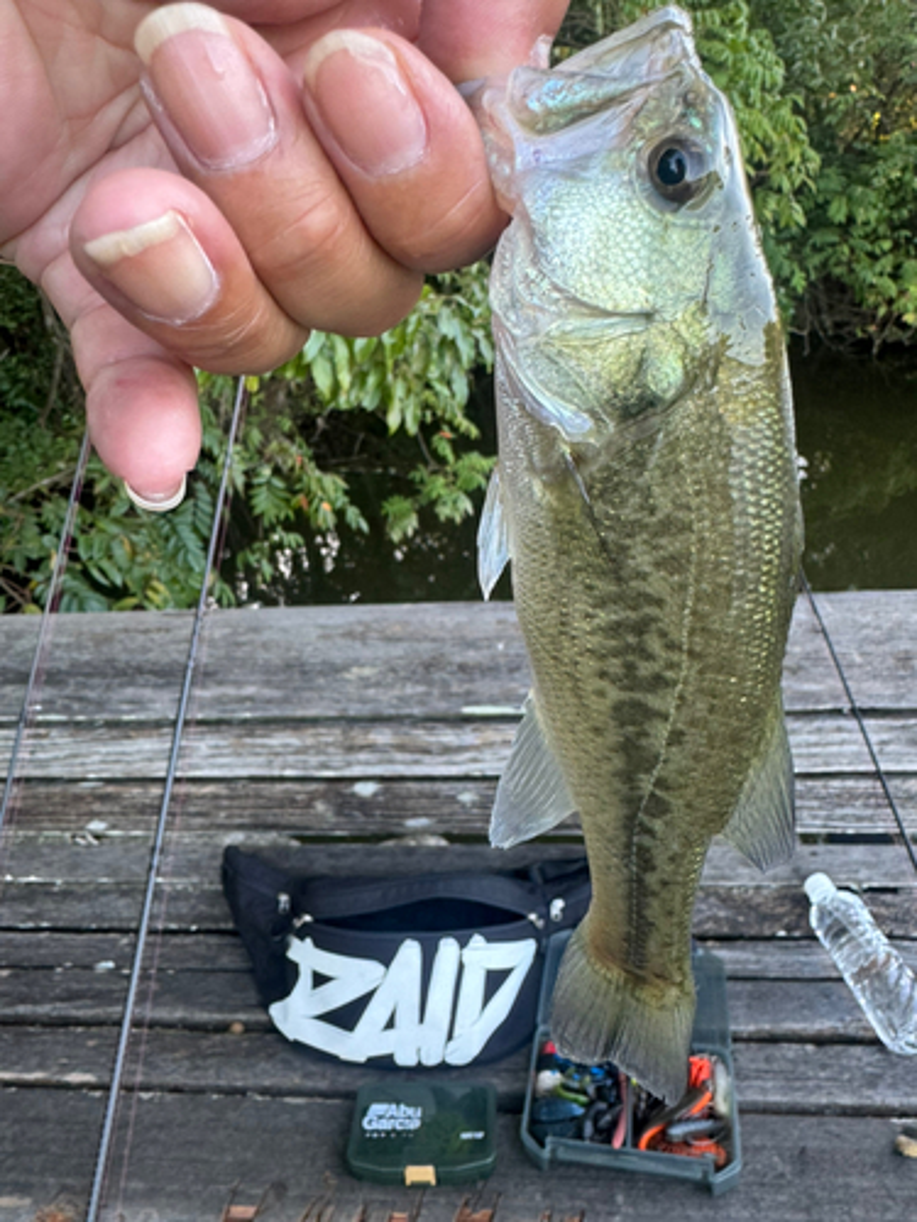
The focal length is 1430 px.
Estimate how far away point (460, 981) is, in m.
1.28
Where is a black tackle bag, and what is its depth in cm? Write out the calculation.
Location: (404, 959)
Endpoints: (248, 949), (541, 959)
Size in pixels = √((541 − 248)² + (959 − 949)²) = 293 px
Physical size ≈ 26.3 cm
Distance = focal length × physical size ÷ size in pixels = 1430 × 26.3 ÷ 293 = 128.4 cm
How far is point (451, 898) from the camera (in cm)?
131.7
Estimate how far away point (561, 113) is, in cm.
84.8
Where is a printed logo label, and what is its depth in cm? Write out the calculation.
Location: (404, 1000)
Endpoints: (270, 1013), (522, 986)
Size in pixels = √((522 − 270)² + (1013 − 986)²) = 253 px
Physical size ≈ 22.5 cm
Distance = focal length × physical size ÷ size in pixels = 1430 × 22.5 ÷ 253 = 127.2 cm
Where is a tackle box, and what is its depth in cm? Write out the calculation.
Location: (629, 1154)
Endpoints: (607, 1169), (705, 951)
Size in pixels = √((705 − 607)² + (1169 − 951)²) = 239 px
Physical size ≈ 20.6 cm
Distance = focal length × physical size ÷ size in pixels = 1430 × 20.6 ÷ 239 = 123.3 cm
